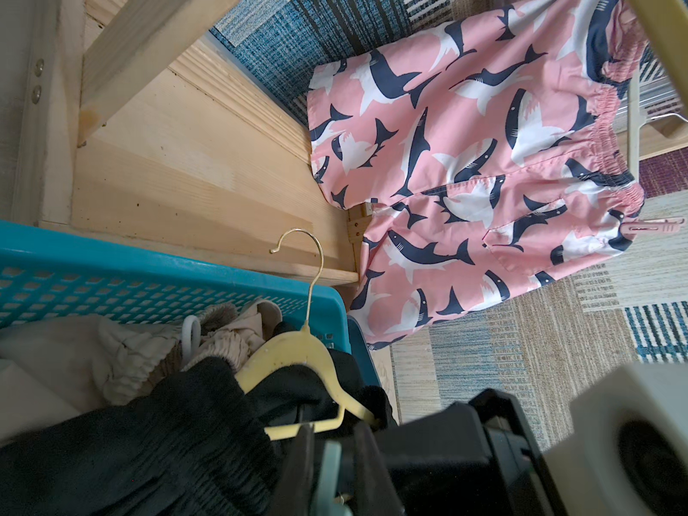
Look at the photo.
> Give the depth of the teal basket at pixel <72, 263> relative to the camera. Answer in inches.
About 5.2 inches from the camera.
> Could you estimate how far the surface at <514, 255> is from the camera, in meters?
It's 0.420 meters away.
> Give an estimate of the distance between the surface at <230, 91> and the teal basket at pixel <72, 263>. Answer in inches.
Straight line: 12.2 inches.
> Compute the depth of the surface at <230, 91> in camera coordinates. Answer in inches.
The camera is 14.3 inches from the surface at <230, 91>.
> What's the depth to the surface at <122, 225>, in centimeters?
I'd estimate 23.7 centimeters.
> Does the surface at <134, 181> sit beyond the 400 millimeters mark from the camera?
No.
